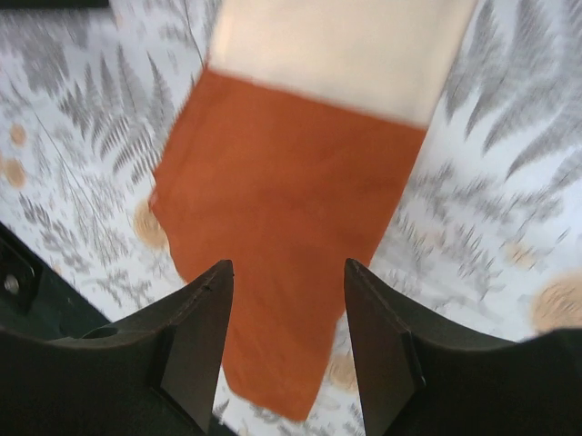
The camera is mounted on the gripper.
Q: Find the real distance, not the image one, between pixel column 295, row 384 and pixel column 341, row 203. Report lengths in m. Digits only.
A: 0.139
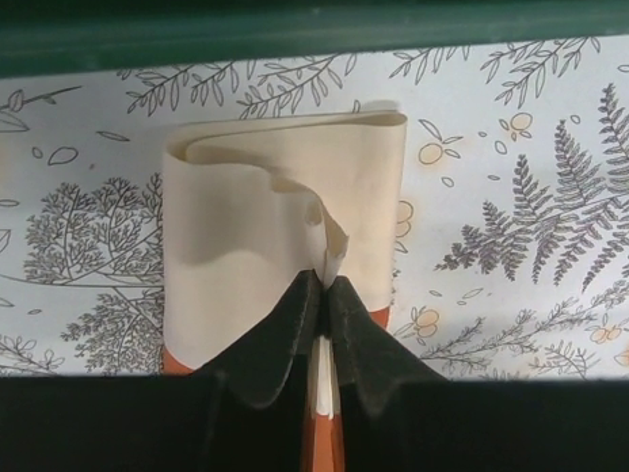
Q: Find the real distance, not the image one, between pixel column 365, row 155 and pixel column 143, row 259. Report lengths in m. Digits only.
A: 0.080
